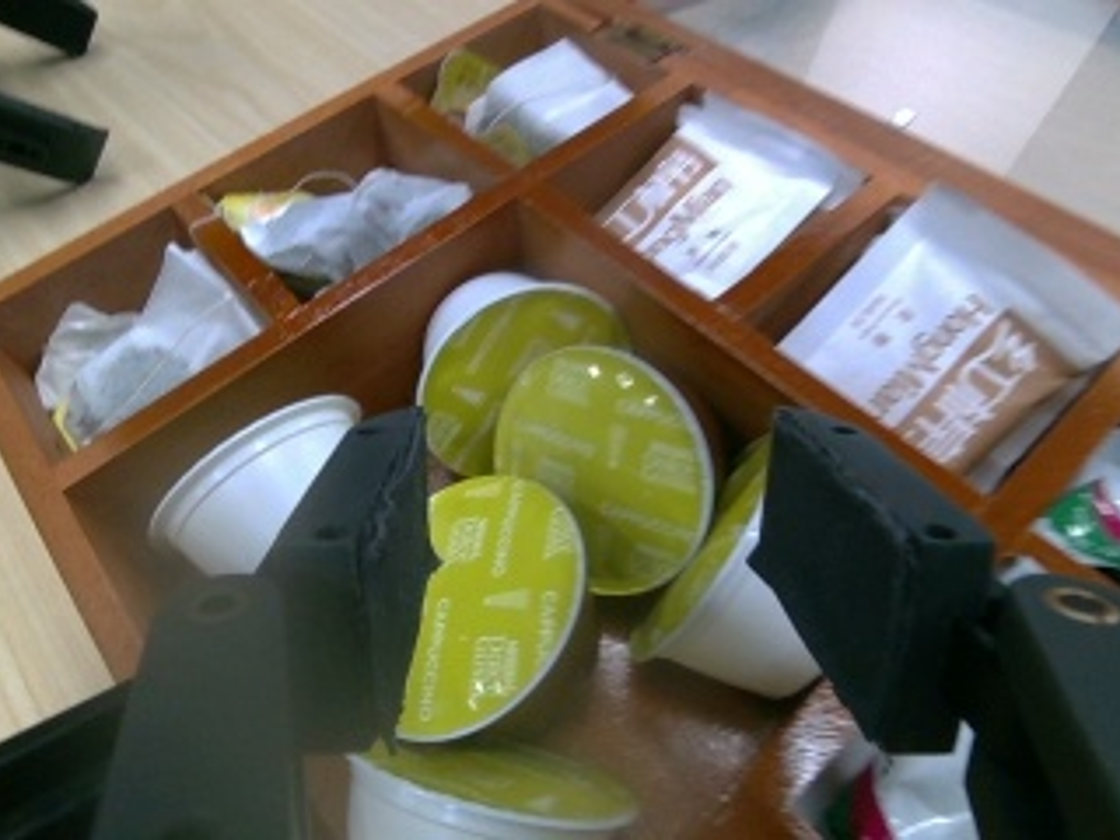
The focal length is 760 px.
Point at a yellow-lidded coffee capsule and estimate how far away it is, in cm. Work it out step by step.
Position in the image: (491, 607)
Edges: (481, 730), (517, 477)
Span in the image = sqrt((517 - 481)^2 + (730 - 477)^2) = 256 px
Actual span: about 5.0 cm
Depth = focal length * actual span / span in the image = 760 * 5.0 / 256 = 14.8 cm
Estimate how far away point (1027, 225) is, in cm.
16.7
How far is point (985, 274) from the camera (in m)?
0.163
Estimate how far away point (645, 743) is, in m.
0.161
